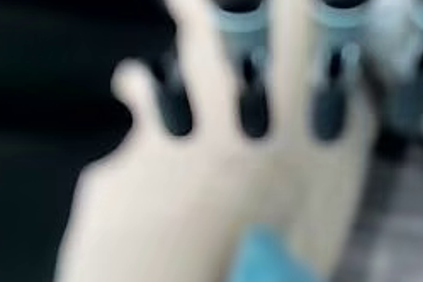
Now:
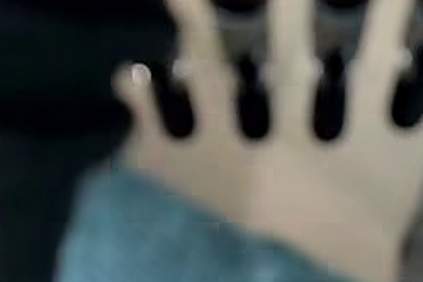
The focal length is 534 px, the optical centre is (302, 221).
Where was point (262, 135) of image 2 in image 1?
on the gripper
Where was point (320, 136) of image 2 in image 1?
on the gripper
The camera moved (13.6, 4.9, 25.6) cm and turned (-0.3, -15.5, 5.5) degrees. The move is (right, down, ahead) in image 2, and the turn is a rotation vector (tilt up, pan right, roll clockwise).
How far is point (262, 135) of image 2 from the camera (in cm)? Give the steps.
Match in image 1: it moves with the camera, so can't triangulate
Estimated depth ≈ 14.7 cm
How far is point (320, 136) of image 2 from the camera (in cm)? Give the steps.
Match in image 1: it moves with the camera, so can't triangulate
Estimated depth ≈ 14.4 cm
